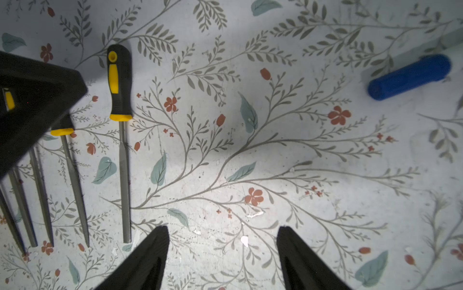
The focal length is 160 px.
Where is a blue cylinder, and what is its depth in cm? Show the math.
Pixel: (408, 76)
Edge pixels: (405, 66), (413, 88)
Apparent span = sqrt((413 - 405)**2 + (88 - 66)**2) = 23 px
Actual span ~ 1.5 cm
Distance = focal length * actual span / apparent span = 160 * 1.5 / 23 = 10.4 cm
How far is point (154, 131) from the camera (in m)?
0.16
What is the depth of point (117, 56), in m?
0.14
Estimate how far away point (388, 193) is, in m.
0.13
